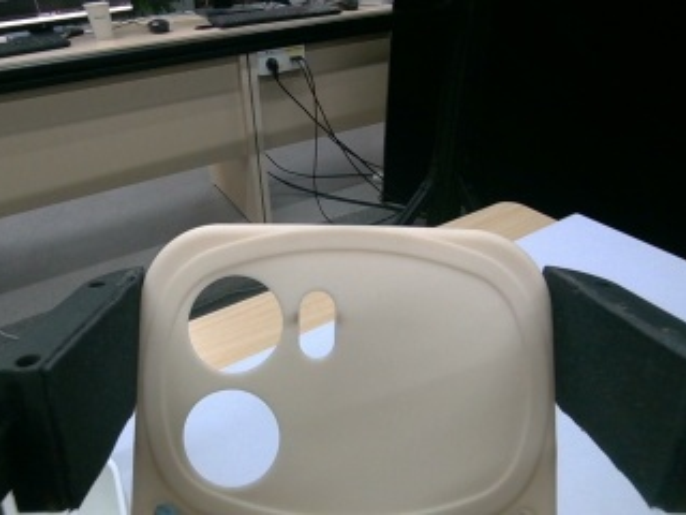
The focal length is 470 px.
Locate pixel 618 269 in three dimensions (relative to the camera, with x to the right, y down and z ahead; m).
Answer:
(0.280, 0.012, 0.500)

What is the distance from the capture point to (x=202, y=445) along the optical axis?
333mm

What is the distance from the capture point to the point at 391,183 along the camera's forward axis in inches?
61.71

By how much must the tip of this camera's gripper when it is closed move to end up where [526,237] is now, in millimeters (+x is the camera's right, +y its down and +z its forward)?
(208, -31, 436)

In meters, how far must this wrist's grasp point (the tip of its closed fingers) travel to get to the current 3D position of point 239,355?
0.345

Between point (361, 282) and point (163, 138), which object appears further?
point (163, 138)

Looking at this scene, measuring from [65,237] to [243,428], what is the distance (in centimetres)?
182.7

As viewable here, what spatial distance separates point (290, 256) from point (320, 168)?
7.104 ft

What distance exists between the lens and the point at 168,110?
4.659 ft

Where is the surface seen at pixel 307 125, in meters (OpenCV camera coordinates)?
(-0.131, -0.478, 1.683)

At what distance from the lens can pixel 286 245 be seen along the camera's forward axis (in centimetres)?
8.7

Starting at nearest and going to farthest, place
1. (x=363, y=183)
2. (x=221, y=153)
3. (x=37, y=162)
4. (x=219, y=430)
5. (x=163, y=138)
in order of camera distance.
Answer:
(x=219, y=430) → (x=37, y=162) → (x=163, y=138) → (x=221, y=153) → (x=363, y=183)

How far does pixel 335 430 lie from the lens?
82 mm

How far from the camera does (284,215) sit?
1865 mm

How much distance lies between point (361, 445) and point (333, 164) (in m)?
2.228

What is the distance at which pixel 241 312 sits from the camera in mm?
489

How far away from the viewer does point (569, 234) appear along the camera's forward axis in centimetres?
55.3

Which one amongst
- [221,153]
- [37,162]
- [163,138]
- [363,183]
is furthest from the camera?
[363,183]

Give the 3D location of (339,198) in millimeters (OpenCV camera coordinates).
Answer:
(-18, -248, 1966)

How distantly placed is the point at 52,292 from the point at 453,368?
176.9 centimetres

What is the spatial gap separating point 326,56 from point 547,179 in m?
0.817

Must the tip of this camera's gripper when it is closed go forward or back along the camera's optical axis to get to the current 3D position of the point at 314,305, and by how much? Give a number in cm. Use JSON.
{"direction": "forward", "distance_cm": 37.9}

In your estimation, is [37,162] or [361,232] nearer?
[361,232]

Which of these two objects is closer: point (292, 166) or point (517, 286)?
point (517, 286)

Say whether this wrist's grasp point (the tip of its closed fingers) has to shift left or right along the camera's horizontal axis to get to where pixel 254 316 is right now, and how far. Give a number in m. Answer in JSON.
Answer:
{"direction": "left", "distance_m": 0.094}

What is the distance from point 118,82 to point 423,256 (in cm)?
148.0

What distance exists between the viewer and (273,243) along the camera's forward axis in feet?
0.283
